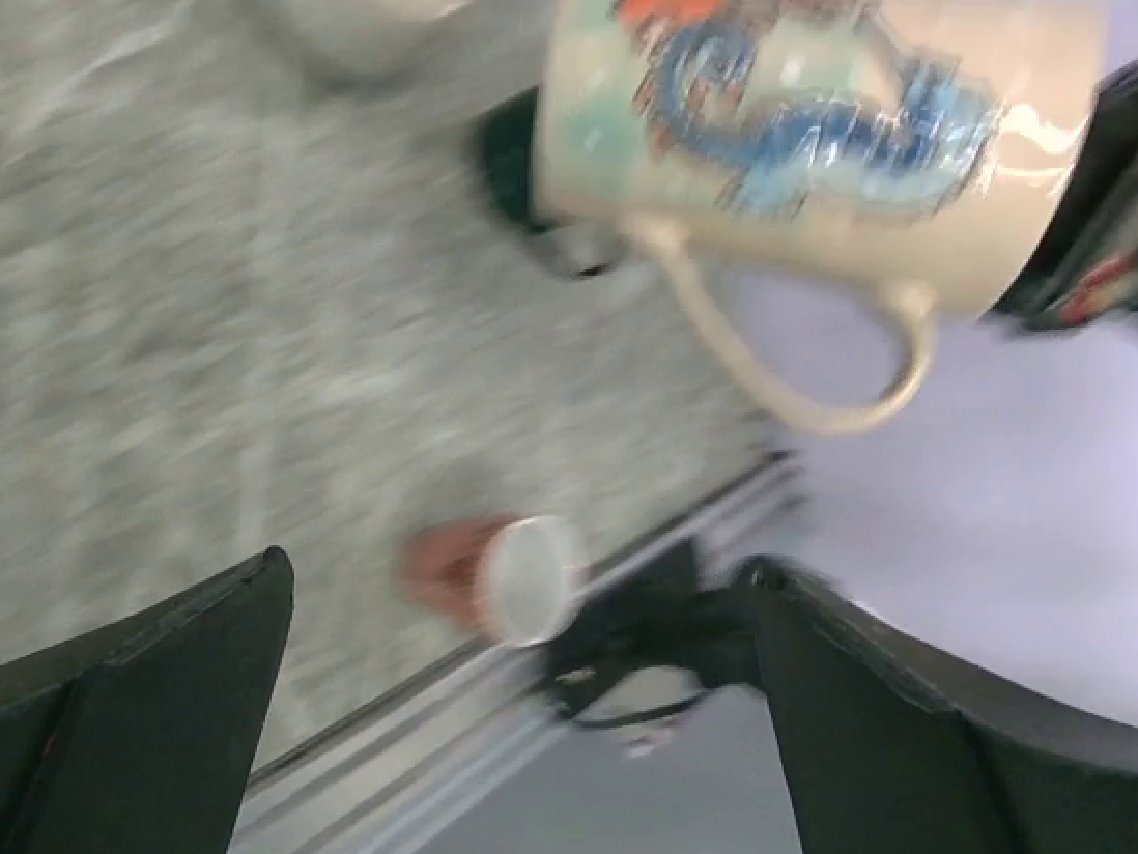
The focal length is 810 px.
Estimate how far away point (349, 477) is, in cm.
45.1
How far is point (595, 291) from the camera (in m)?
0.605
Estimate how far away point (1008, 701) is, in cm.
8.4
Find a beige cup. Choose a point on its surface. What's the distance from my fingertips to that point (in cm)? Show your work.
Where the fingertips would meet: pixel (520, 576), depth ≈ 14.9 cm
Beige cup: pixel (875, 137), depth ≈ 20.9 cm
Ahead = object depth − fingertip depth = 20.9 − 14.9 = 6.0 cm
Right of the fingertips ≈ 9.0 cm
Down from the fingertips ≈ -10.7 cm
Straight-line distance = √(ahead² + right² + down²) = √(6.0² + 9.0² + (-10.7)²) = 15.2 cm
